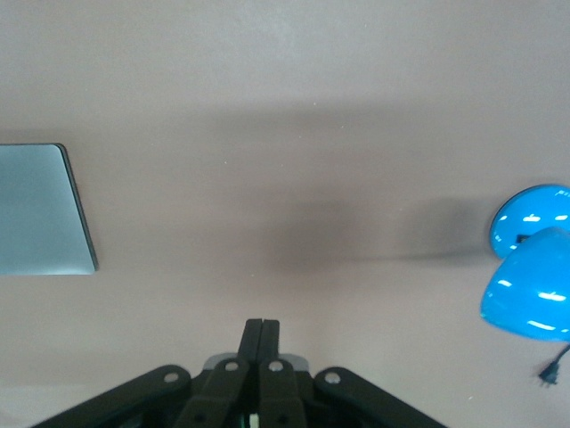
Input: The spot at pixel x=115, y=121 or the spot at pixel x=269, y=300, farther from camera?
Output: the spot at pixel x=269, y=300
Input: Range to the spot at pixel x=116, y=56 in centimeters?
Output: 43.8 cm
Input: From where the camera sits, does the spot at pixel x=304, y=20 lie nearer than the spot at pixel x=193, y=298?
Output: yes
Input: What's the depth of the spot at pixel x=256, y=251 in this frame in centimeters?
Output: 54.9 cm
